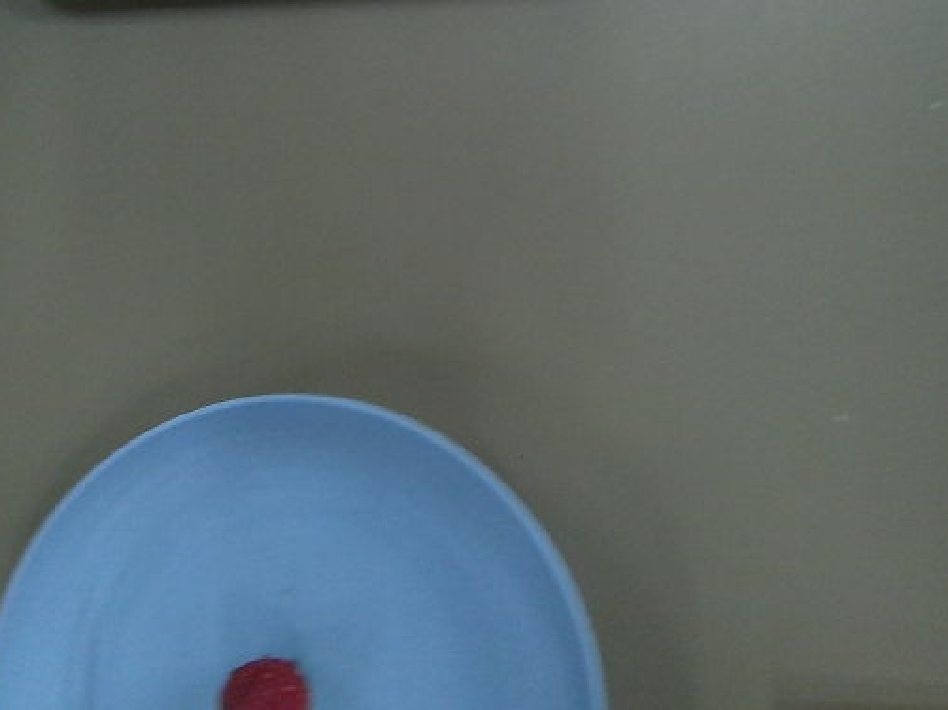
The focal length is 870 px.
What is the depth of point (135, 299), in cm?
35.5
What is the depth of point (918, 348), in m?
0.314
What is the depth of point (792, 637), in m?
0.307
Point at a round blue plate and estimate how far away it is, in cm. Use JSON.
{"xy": [301, 540], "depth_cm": 33.0}
